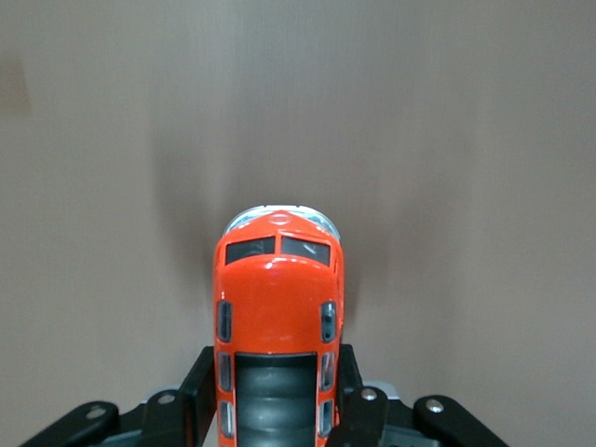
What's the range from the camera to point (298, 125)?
Roughly 15.2 cm.

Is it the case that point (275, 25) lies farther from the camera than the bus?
Yes.

